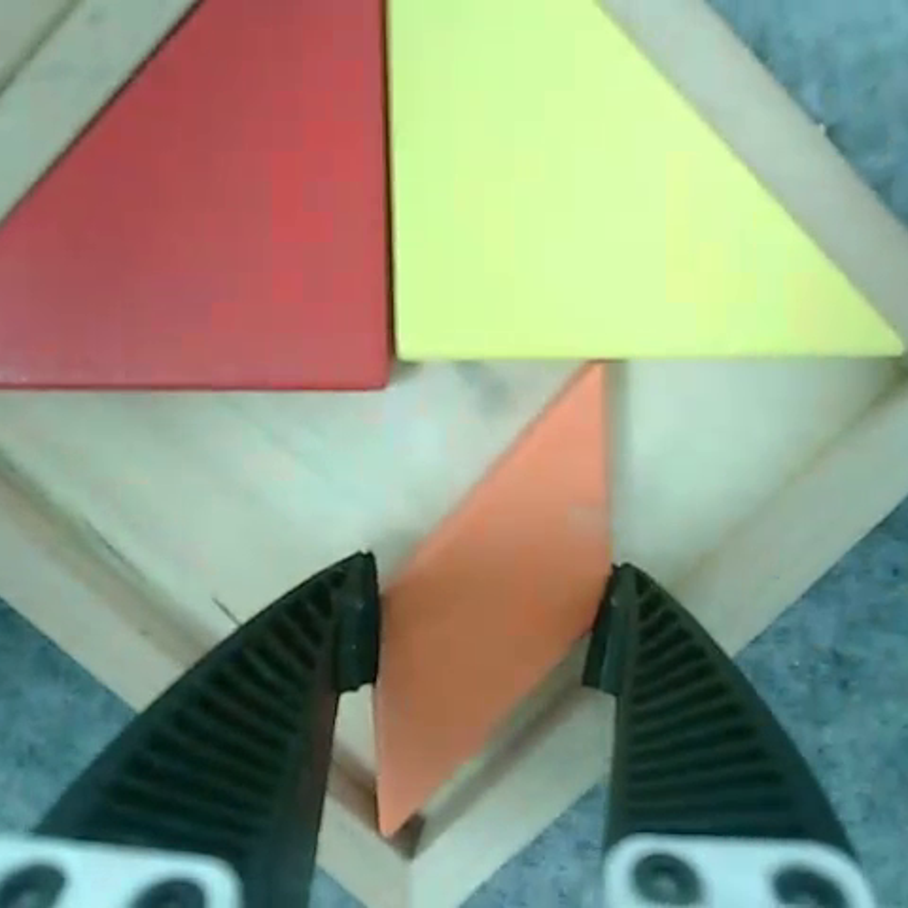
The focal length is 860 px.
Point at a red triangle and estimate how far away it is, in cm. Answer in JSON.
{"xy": [209, 227], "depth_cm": 12.3}
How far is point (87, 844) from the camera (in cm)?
7.5
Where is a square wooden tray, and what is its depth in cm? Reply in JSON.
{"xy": [19, 568], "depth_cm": 13.1}
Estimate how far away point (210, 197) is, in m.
0.122
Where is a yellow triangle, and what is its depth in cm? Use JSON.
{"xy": [587, 190], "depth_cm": 12.0}
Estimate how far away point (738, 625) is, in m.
0.131
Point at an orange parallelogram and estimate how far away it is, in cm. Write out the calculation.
Position in the image: (492, 568)
Edges: (425, 539), (562, 659)
Span in pixels = sqrt((562 - 425)^2 + (659 - 539)^2) = 182 px
Actual span ≈ 2.8 cm
Depth = focal length * actual span / span in pixels = 860 * 2.8 / 182 = 13.2 cm
